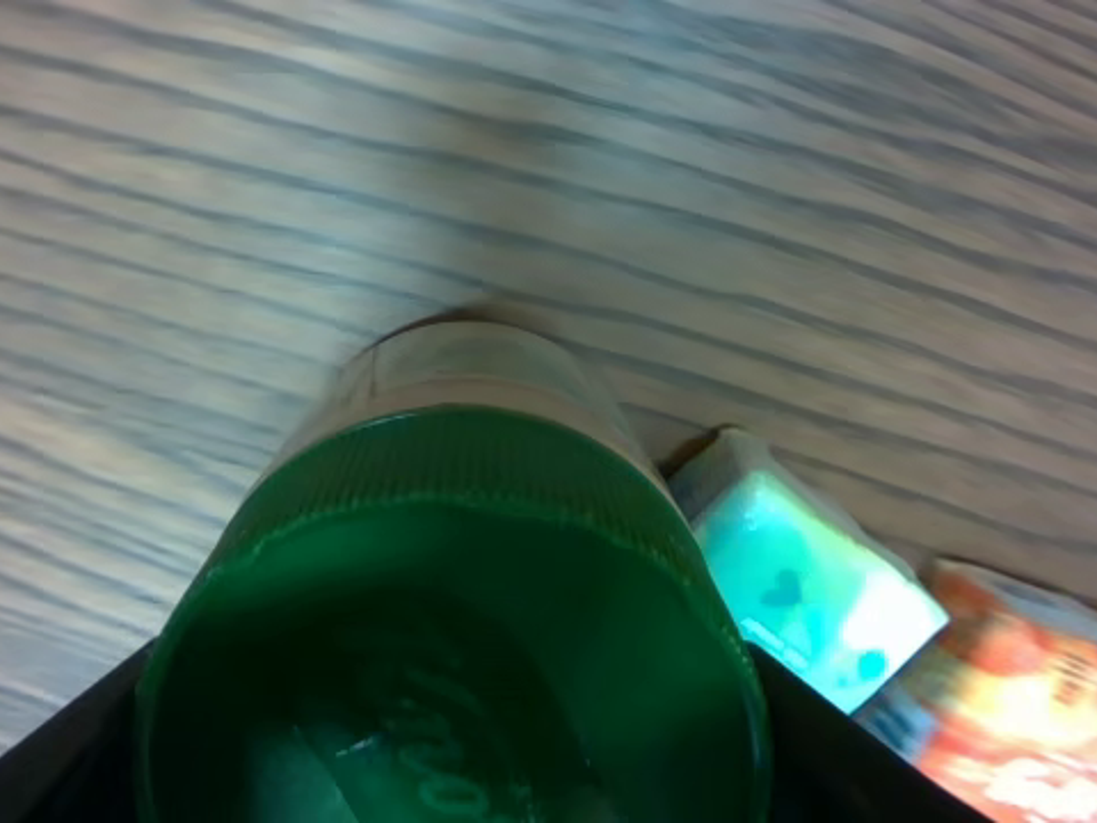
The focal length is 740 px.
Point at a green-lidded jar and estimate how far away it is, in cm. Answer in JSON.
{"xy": [449, 654], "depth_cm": 7.0}
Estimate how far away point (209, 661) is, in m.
0.07
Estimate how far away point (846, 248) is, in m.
0.14
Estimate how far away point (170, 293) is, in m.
0.14
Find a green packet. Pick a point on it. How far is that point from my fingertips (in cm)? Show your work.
Where the fingertips would meet: pixel (474, 680), depth ≈ 9.5 cm
Green packet: pixel (830, 604), depth ≈ 13.8 cm
Forward = object depth - fingertip depth = 13.8 - 9.5 = 4.3 cm
Right of the fingertips ≈ 6.7 cm
Down from the fingertips ≈ 0.2 cm
Distance = sqrt(forward^2 + right^2 + down^2) = sqrt(4.3^2 + 6.7^2 + 0.2^2) = 8.0 cm
